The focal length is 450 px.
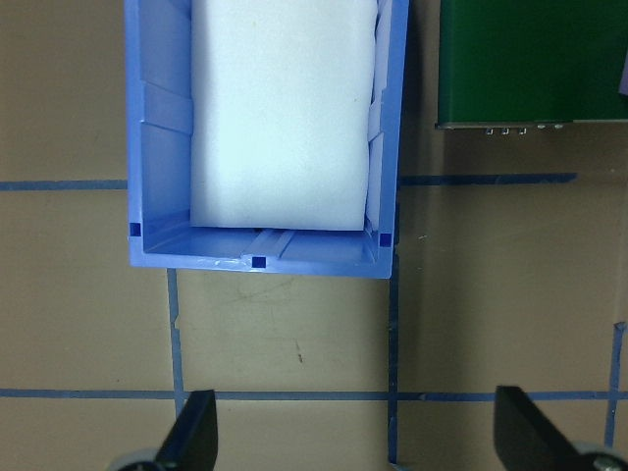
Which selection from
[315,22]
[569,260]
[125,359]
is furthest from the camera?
[125,359]

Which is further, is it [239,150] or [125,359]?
[125,359]

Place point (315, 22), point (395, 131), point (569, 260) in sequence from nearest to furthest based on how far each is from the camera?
point (395, 131) → point (315, 22) → point (569, 260)

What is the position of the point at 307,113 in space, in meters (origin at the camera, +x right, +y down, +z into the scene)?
(-0.010, -0.117, 0.434)

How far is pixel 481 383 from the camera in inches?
19.94

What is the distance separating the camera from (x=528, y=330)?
0.493 meters

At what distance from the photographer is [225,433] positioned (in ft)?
1.750

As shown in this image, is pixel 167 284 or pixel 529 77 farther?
pixel 167 284

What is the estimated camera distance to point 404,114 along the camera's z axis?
0.462m

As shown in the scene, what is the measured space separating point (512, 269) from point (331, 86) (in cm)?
26.8

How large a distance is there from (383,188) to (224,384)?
0.317 metres

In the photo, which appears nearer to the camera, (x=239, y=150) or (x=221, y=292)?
(x=239, y=150)

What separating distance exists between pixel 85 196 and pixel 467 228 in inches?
16.24

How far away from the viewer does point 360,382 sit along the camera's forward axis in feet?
1.686

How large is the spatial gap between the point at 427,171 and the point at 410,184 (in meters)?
0.022

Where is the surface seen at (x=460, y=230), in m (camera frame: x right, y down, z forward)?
(0.150, -0.006, 0.479)

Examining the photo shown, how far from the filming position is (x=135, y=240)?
36.2 cm

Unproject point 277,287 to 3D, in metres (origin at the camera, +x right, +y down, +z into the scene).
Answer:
(-0.045, 0.058, 0.501)

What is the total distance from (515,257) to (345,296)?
0.185 meters

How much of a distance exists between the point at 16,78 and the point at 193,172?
22.4 cm

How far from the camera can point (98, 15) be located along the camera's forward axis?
462 mm

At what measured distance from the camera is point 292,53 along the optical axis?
16.79 inches

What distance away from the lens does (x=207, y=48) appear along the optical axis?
0.429m
